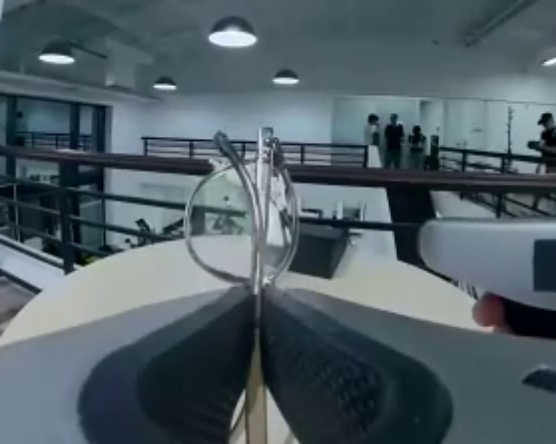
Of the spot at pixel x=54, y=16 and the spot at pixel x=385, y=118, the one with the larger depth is the spot at pixel x=385, y=118.
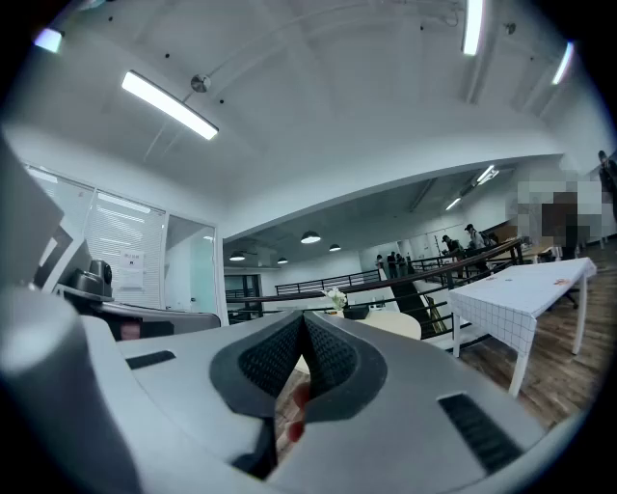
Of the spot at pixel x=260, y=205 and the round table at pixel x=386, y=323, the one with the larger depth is the spot at pixel x=260, y=205.
